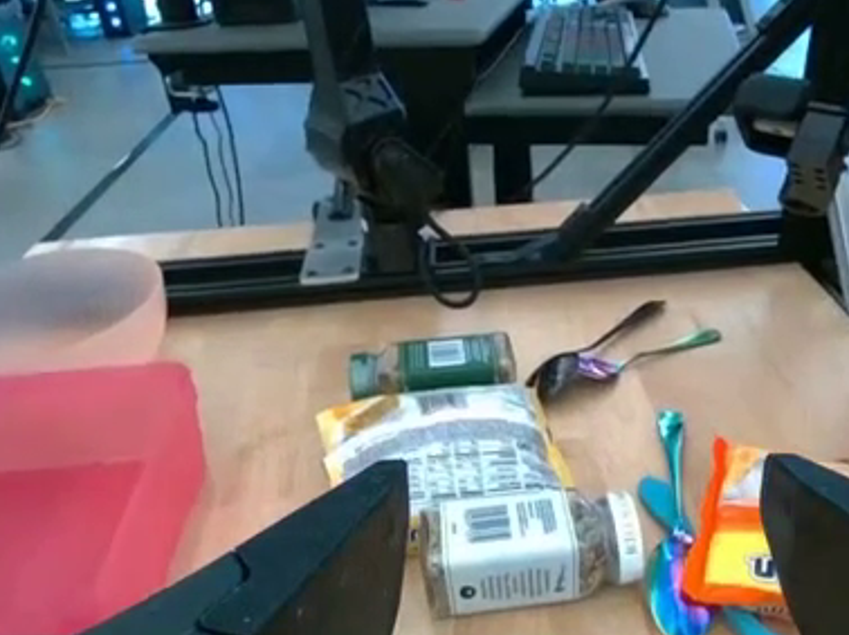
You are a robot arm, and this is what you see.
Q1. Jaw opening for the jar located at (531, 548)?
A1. Approx. 5.4 centimetres.

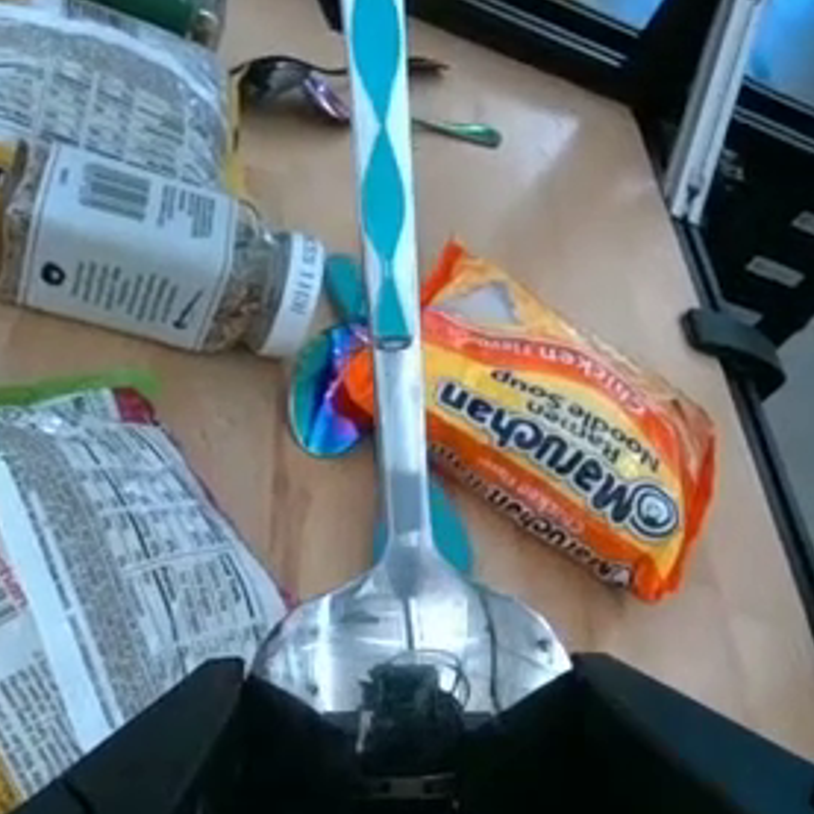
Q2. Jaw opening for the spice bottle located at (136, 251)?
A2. Approx. 5.2 centimetres.

